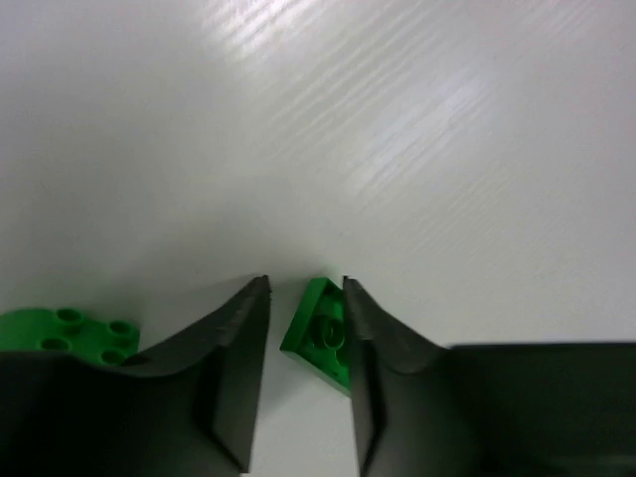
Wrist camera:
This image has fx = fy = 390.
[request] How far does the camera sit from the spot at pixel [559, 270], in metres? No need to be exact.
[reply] roughly 0.20m
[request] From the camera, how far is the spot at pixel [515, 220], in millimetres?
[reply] roughly 180mm
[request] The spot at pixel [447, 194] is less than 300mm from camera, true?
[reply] yes
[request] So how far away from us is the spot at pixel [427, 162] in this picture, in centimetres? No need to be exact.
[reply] roughly 15cm
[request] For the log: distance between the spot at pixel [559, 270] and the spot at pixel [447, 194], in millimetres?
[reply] roughly 90mm
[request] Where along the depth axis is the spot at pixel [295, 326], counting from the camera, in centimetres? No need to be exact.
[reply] roughly 14cm
